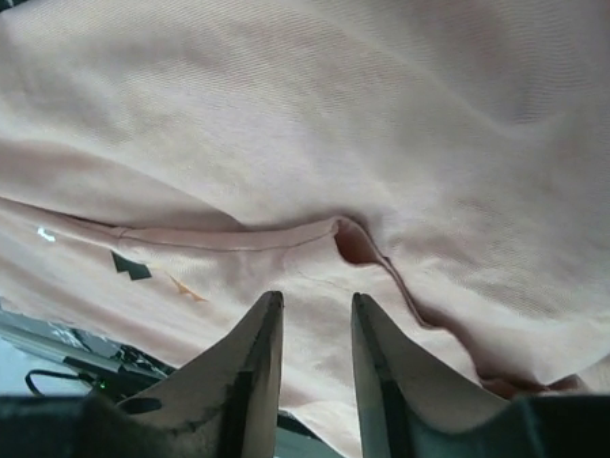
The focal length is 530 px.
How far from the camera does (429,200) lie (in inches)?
5.98

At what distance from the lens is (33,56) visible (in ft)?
0.63

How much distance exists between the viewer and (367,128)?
0.466 ft

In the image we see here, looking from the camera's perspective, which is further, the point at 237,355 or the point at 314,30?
the point at 314,30

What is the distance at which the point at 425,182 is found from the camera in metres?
0.15

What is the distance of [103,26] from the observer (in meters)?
0.17

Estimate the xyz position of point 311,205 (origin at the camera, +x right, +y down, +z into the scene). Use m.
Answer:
(0.002, -0.008, 0.179)

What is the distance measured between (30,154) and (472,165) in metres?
0.20

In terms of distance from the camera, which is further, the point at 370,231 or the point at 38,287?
the point at 38,287

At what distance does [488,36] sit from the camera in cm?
10.5

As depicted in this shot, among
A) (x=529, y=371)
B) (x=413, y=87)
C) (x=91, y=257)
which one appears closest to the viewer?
(x=413, y=87)

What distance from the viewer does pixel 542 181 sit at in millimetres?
122

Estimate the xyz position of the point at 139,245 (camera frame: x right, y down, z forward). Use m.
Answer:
(-0.074, 0.007, 0.242)

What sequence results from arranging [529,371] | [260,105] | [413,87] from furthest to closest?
1. [529,371]
2. [260,105]
3. [413,87]

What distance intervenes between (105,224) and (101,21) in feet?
0.37

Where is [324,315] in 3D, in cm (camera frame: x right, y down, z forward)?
(0.8, 3.5, 21.3)

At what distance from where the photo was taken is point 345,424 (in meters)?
0.38

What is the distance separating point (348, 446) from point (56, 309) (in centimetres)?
31.4

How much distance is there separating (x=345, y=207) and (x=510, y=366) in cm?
9.3

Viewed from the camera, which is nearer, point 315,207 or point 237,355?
point 237,355

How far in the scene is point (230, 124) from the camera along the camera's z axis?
168 mm

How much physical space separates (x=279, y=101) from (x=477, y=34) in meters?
0.06

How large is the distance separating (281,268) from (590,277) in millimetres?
107
